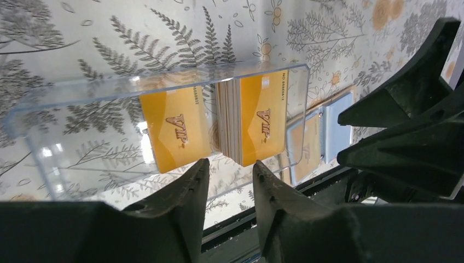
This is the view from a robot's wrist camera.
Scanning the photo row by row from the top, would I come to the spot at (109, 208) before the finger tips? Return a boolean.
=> false
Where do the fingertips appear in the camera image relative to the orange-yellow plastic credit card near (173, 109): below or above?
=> below
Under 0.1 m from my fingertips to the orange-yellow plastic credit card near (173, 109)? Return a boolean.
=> true
